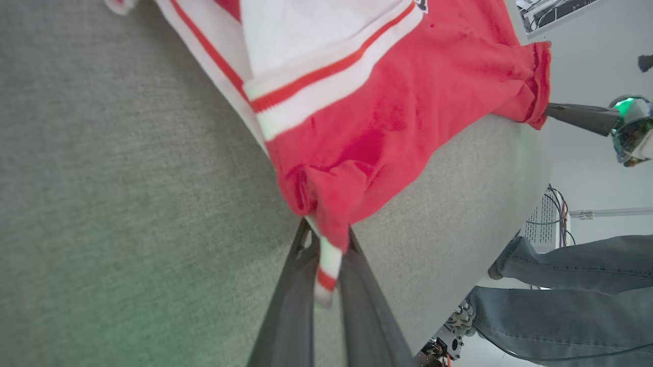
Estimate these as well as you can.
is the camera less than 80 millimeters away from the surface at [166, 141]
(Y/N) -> N.
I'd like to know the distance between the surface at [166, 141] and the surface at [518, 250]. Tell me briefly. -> Roughly 1089 millimeters.
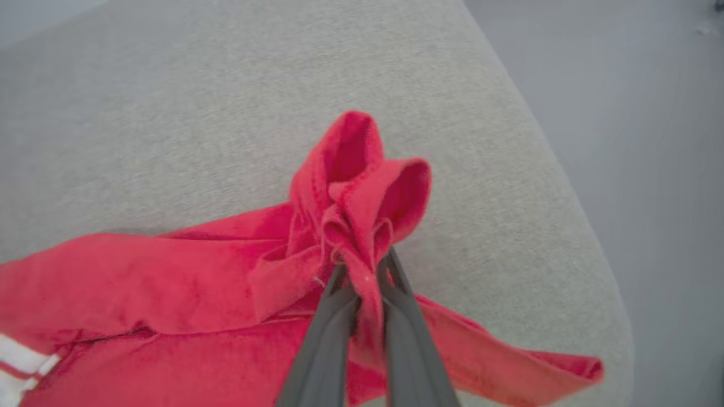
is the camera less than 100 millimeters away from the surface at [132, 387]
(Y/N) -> N.
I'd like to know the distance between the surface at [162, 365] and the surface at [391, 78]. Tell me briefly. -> Roughly 255 millimeters.
